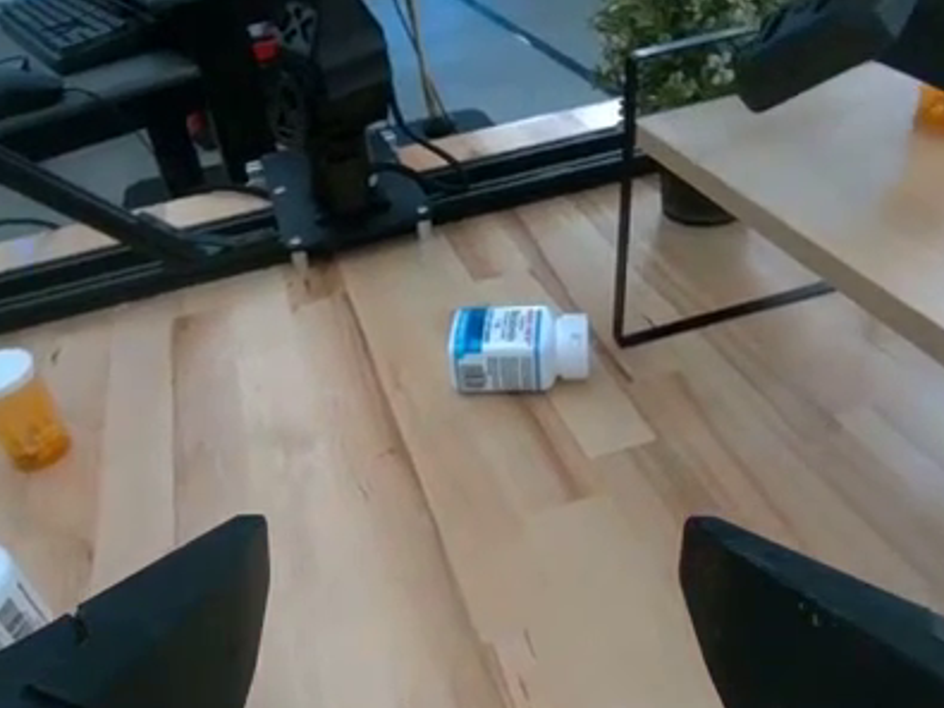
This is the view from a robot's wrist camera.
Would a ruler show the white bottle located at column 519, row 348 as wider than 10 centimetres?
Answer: no
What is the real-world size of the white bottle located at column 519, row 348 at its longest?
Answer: 8.3 centimetres
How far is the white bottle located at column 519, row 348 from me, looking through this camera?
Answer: 45.9 centimetres
